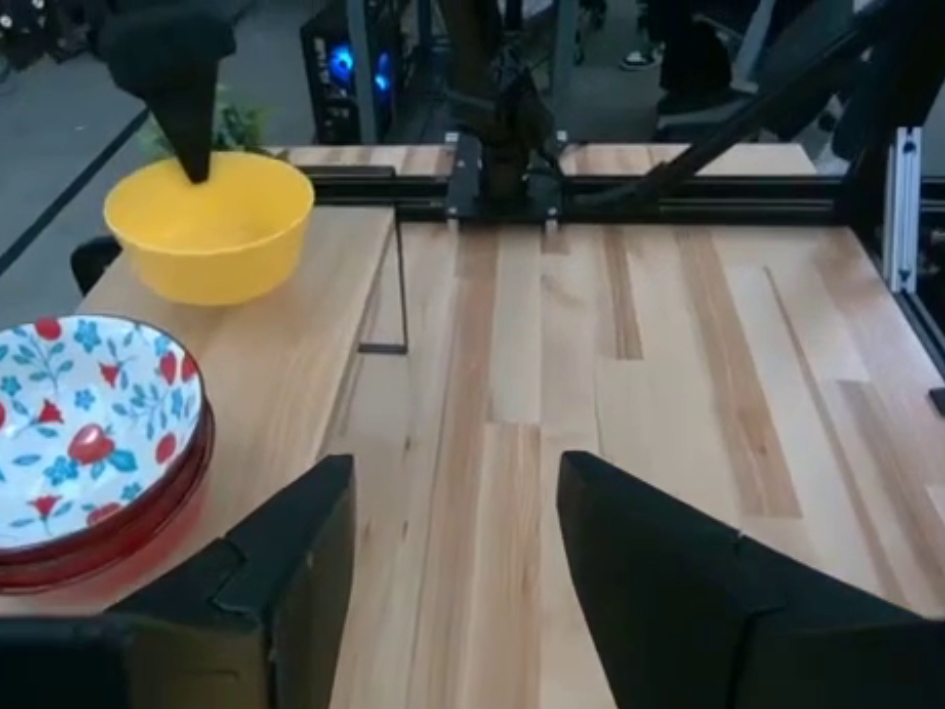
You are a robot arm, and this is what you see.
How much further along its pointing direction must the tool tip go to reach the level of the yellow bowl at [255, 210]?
Around 34.8 cm forward.

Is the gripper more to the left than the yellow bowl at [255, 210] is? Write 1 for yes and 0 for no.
0

